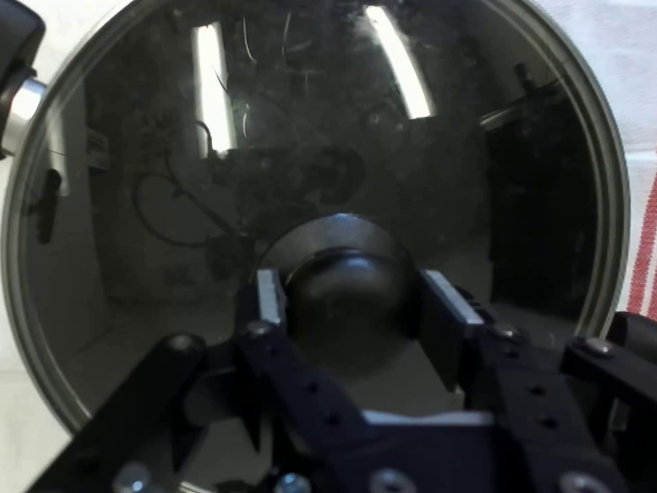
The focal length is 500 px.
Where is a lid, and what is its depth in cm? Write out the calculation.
Location: (248, 122)
Edges: (5, 231), (614, 125)
Apparent size = sqrt((614 - 5)^2 + (231 - 125)^2) = 618 px
True size ≈ 25.0 cm
Depth = focal length * true size / apparent size = 500 * 25.0 / 618 = 20.2 cm
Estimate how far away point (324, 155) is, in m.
0.202
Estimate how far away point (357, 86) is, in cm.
19.7
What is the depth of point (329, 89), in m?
0.197
